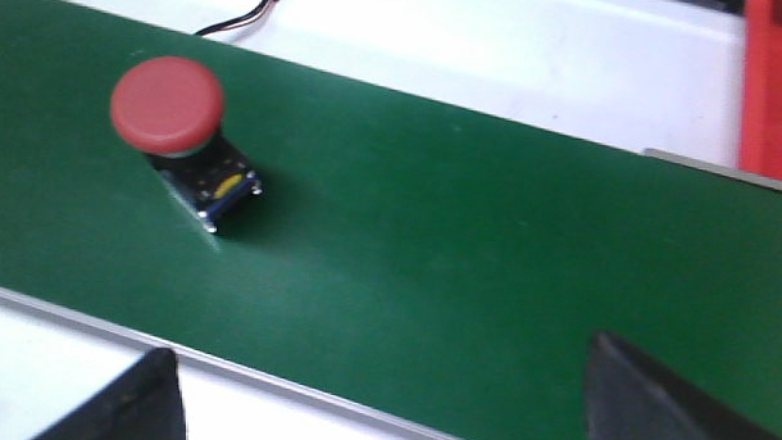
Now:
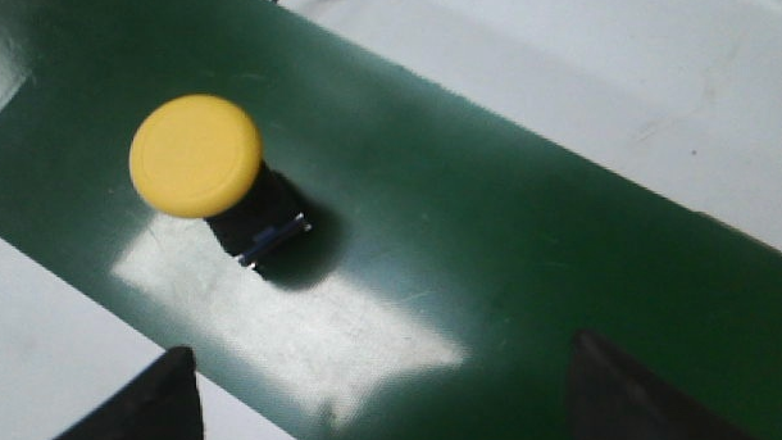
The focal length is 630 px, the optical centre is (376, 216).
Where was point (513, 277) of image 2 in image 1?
[441, 208]
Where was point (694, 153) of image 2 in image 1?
[553, 115]
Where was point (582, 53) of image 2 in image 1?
[449, 56]
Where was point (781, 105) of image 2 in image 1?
[606, 70]
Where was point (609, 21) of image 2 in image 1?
[464, 30]
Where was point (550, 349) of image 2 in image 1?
[484, 256]
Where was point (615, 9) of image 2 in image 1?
[466, 21]
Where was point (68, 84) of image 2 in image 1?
[8, 126]
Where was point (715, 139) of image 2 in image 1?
[566, 102]
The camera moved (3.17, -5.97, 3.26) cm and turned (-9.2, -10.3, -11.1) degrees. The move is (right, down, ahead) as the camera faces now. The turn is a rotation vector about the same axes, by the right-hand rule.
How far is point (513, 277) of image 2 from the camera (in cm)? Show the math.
Same point in image 1: (441, 208)
Lens distortion: small
Corrected for the turn = (441, 208) rotated by (9.2, 10.3, 11.1) degrees = (571, 129)
Parallax in y = 129 − 277 = -148 px
Pixels from centre = 129 − 216 = -87 px
Depth = (focal length × move down − pixels from centre × move ahead) ÷ parallax = (630 × (-5.97) − (-87) × 3.26) ÷ (-148) = (-3761.1 − (-283.62)) ÷ (-148) = -3477.48 ÷ (-148) = 23.5 cm
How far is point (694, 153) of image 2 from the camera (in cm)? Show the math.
Same point in image 1: (553, 115)
Lens distortion: small
Corrected for the turn = (553, 115) rotated by (9.2, 10.3, 11.1) degrees = (721, 49)
Parallax in y = 49 − 153 = -104 px
Pixels from centre = 49 − 216 = -167 px
Depth = (focal length × move down − pixels from centre × move ahead) ÷ parallax = (630 × (-5.97) − (-167) × 3.26) ÷ (-104) = (-3761.1 − (-544.42)) ÷ (-104) = -3216.68 ÷ (-104) = 30.9 cm
